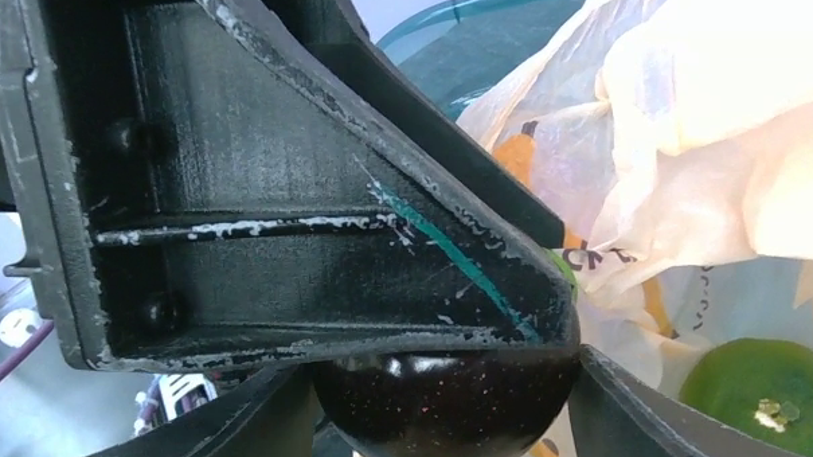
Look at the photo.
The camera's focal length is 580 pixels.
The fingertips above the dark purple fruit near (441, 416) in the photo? yes
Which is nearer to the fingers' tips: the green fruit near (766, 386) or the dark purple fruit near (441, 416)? the dark purple fruit
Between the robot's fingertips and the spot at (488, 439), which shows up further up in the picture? the robot's fingertips
